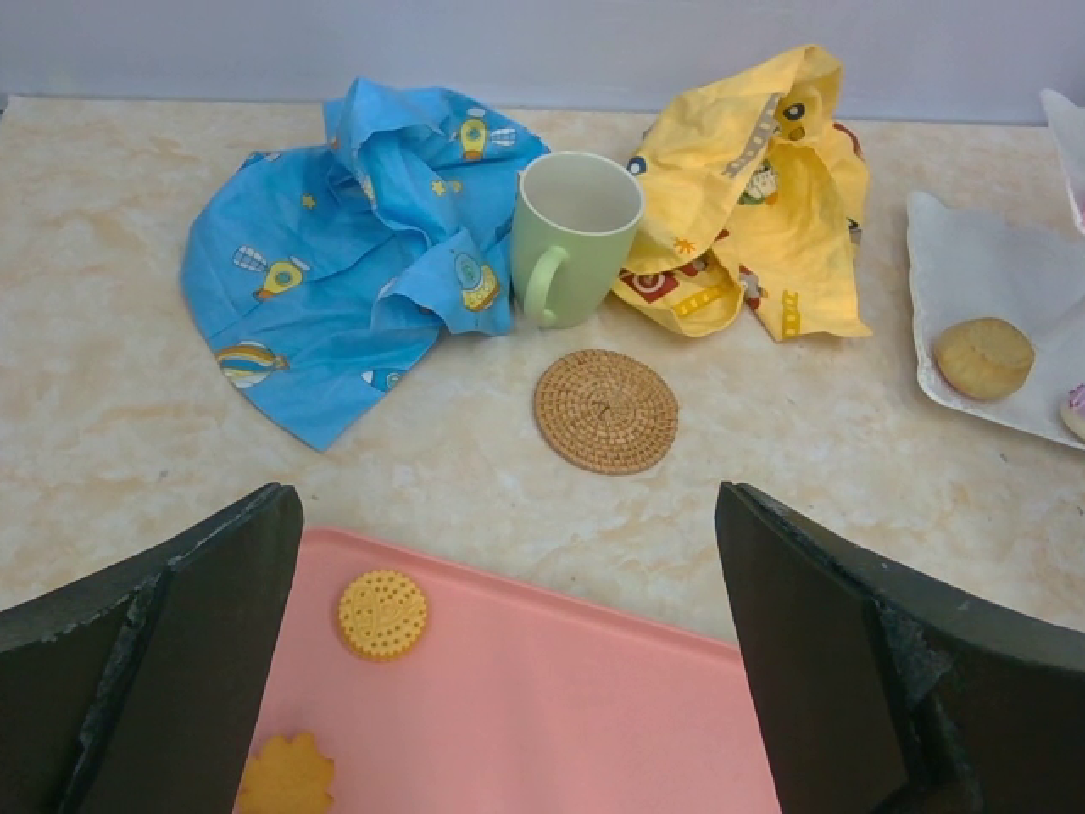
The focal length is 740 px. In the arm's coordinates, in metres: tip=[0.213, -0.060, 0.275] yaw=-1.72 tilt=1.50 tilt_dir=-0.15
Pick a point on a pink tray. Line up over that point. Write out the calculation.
Pink tray: pixel (555, 708)
Spot straight below the gripper: (441, 759)
Offset right in the picture ≈ 0.058 m
Offset up in the picture ≈ 0.026 m
Picture right, in the arm's axes = (cos(yaw), sin(yaw)) = (cos(-1.72), sin(-1.72)) = (-0.149, -0.989)
Picture up, in the arm's axes = (-sin(yaw), cos(yaw)) = (0.989, -0.149)
Move = offset right · picture right + offset up · picture up = 0.058 · (-0.149, -0.989) + 0.026 · (0.989, -0.149) = (0.017, -0.061) m
New position = tip + move = (0.213, -0.060) + (0.017, -0.061) = (0.230, -0.121) m
Length of the move = √(0.017² + (-0.061)²) = 0.063 m
Already lined up (within 0.02 m)? 0.063 ≥ 0.02, so no
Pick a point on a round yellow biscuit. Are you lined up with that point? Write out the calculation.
Round yellow biscuit: pixel (380, 602)
Spot straight below the gripper: (441, 759)
Offset right in the picture ≈ -0.037 m
Offset up in the picture ≈ 0.074 m
Picture right, in the arm's axes = (cos(yaw), sin(yaw)) = (cos(-1.72), sin(-1.72)) = (-0.149, -0.989)
Picture up, in the arm's axes = (-sin(yaw), cos(yaw)) = (0.989, -0.149)
Move = offset right · picture right + offset up · picture up = -0.037 · (-0.149, -0.989) + 0.074 · (0.989, -0.149) = (0.079, 0.026) m
New position = tip + move = (0.213, -0.060) + (0.079, 0.026) = (0.292, -0.034) m
Length of the move = √(0.079² + 0.026²) = 0.083 m
Lined up (within 0.02 m)? 0.083 ≥ 0.02, so no
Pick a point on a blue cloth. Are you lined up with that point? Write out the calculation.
Blue cloth: pixel (346, 255)
Spot straight below the gripper: (441, 759)
Offset right in the picture ≈ -0.087 m
Offset up in the picture ≈ 0.326 m
Picture right, in the arm's axes = (cos(yaw), sin(yaw)) = (cos(-1.72), sin(-1.72)) = (-0.149, -0.989)
Picture up, in the arm's axes = (-sin(yaw), cos(yaw)) = (0.989, -0.149)
Move = offset right · picture right + offset up · picture up = -0.087 · (-0.149, -0.989) + 0.326 · (0.989, -0.149) = (0.335, 0.037) m
New position = tip + move = (0.213, -0.060) + (0.335, 0.037) = (0.548, -0.023) m
Length of the move = √(0.335² + 0.037²) = 0.337 m
Lined up (within 0.02 m)? 0.337 ≥ 0.02, so no
